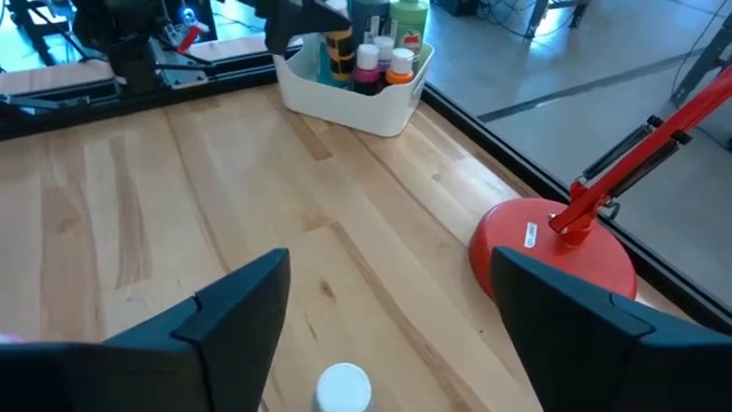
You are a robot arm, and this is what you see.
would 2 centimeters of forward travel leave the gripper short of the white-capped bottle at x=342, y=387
yep

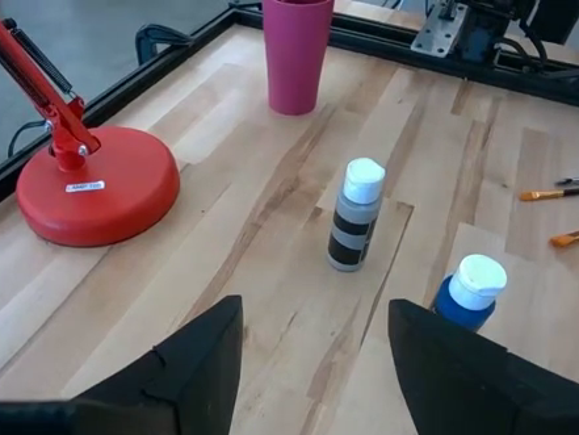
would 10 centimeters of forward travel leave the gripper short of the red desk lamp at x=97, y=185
yep

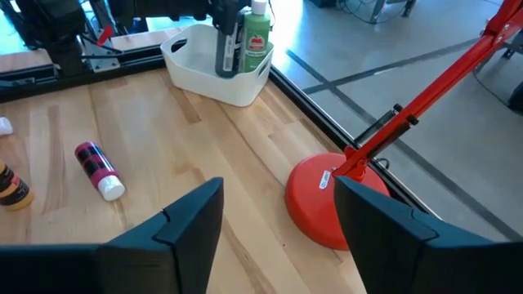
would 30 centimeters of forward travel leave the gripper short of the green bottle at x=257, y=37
yep

